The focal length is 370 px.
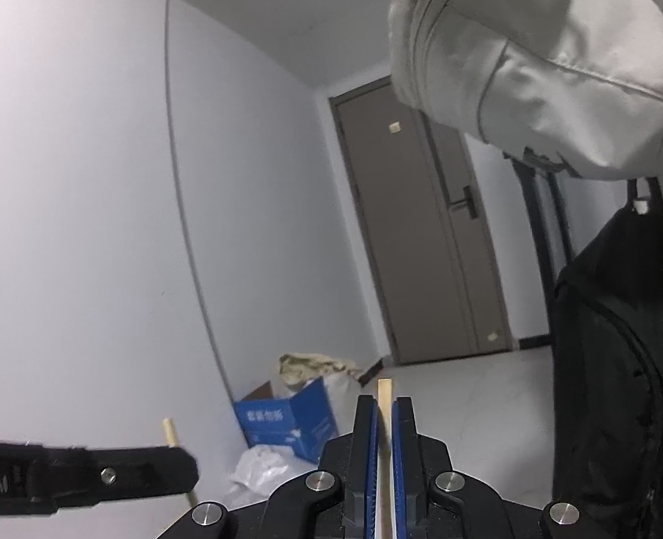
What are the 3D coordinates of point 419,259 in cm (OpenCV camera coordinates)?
(57.0, -7.2, 235.7)

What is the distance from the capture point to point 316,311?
6.517 feet

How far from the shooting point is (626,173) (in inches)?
7.12

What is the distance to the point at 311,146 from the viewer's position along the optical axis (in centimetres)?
233.6

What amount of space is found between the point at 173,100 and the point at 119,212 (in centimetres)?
59.8

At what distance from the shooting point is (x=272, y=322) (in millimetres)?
1656

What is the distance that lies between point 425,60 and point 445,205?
212.9 centimetres

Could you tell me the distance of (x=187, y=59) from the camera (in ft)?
4.78

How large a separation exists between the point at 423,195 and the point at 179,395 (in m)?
1.84

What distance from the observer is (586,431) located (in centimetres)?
23.0

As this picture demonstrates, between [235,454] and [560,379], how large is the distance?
4.032ft

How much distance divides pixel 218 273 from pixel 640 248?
4.598 ft

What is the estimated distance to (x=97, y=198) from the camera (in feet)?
3.33

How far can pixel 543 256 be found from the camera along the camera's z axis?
70.2 centimetres

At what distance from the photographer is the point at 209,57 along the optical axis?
5.246 ft

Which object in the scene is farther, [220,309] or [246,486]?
[220,309]

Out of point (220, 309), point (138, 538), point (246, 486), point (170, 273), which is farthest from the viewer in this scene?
point (220, 309)

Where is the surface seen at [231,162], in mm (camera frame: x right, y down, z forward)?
(-476, -502, 1643)

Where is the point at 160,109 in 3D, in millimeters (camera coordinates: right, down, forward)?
(-712, -660, 1297)

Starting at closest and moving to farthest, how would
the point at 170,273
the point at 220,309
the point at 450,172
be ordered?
the point at 170,273, the point at 220,309, the point at 450,172

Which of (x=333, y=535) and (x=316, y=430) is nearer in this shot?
(x=333, y=535)

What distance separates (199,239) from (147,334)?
44.6 centimetres

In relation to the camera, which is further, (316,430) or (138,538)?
(316,430)
